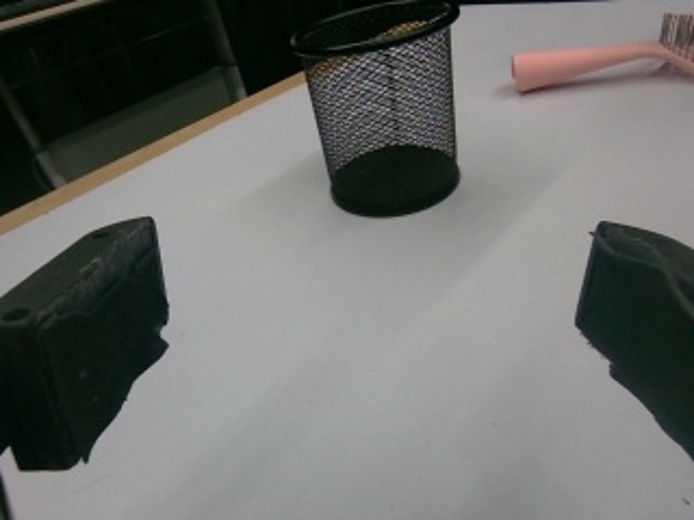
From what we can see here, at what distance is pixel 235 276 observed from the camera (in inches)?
10.28

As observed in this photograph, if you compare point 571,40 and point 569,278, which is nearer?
point 569,278

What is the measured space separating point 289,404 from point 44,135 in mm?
1630

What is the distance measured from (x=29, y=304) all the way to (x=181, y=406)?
0.462 feet

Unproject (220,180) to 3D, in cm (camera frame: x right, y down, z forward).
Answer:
(-9.9, -6.2, 36.5)

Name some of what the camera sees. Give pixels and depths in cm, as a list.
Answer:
- brush [636, 55]: 36.6 cm
- cup [389, 107]: 25.4 cm

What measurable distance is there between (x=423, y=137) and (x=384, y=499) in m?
0.191

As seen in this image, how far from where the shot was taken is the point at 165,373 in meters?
0.210

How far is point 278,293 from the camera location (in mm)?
242

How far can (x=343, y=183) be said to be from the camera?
0.941 feet

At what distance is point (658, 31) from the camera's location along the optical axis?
0.458 m

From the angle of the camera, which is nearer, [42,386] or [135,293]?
[42,386]

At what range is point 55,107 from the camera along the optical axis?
61.66 inches

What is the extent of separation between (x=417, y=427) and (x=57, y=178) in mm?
1632

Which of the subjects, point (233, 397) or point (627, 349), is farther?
point (233, 397)

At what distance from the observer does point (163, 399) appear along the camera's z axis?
0.199 metres

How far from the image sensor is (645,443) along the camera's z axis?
149mm

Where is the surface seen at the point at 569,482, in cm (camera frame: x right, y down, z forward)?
(6.8, 6.8, 14.4)
